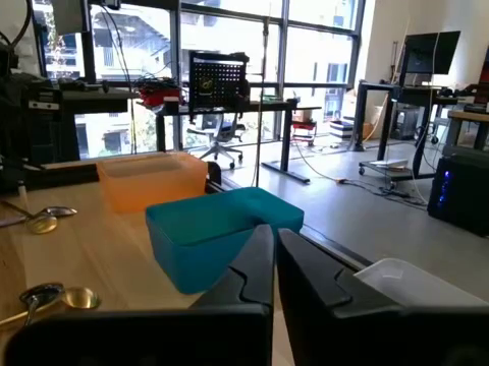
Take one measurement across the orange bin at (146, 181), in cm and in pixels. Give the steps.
Physical size ≈ 18.2 cm
Opposite edges: (103, 188), (205, 174)
Size in the image = √((205 − 103)² + (188 − 174)²) = 103 px
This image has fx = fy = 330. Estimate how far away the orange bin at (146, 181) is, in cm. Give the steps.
Depth = focal length × physical size ÷ size in the image = 330 × 18.2 ÷ 103 = 58.3 cm
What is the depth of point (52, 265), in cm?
41.1
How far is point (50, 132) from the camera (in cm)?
294.4
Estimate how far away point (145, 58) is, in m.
3.434
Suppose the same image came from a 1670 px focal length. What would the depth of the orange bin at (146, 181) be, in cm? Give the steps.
Depth = focal length × physical size ÷ size in the image = 1670 × 18.2 ÷ 103 = 295.1 cm
